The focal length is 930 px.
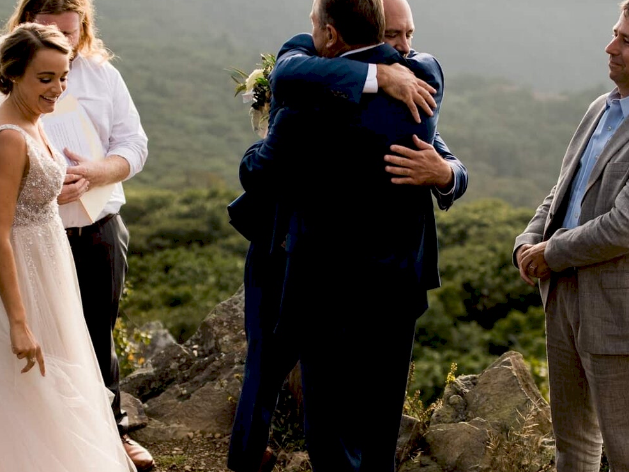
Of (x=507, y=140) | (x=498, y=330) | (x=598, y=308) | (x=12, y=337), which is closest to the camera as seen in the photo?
(x=12, y=337)

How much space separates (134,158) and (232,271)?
12.0m

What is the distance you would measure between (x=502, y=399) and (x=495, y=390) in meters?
0.09

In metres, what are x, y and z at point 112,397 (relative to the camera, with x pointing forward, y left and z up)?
(5.42, 1.20, -0.96)

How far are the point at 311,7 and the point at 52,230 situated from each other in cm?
144

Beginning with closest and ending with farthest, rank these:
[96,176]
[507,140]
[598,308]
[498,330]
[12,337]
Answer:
[12,337] → [598,308] → [96,176] → [498,330] → [507,140]

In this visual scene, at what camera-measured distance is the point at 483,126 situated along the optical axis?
78943 mm

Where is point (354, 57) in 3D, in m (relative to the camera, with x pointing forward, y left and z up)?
(3.63, -0.15, 0.68)

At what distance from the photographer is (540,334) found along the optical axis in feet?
45.5

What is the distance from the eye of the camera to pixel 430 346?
14313mm

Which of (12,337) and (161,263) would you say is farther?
(161,263)

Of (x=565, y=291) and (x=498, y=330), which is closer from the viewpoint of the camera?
(x=565, y=291)

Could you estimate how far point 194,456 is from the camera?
19.7 ft

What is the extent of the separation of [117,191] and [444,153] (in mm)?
2370

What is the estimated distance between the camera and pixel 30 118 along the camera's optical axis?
3799 millimetres

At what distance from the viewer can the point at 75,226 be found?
5.13 m

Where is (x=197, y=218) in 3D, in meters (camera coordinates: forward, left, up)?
(24.24, 3.07, 0.45)

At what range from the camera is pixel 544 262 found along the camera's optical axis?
4.44m

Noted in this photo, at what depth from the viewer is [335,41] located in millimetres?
3647

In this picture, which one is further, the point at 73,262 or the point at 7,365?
the point at 73,262

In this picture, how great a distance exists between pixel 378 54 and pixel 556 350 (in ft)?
6.05

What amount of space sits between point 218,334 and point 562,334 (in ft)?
12.0

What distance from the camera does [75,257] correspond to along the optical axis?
17.4 ft
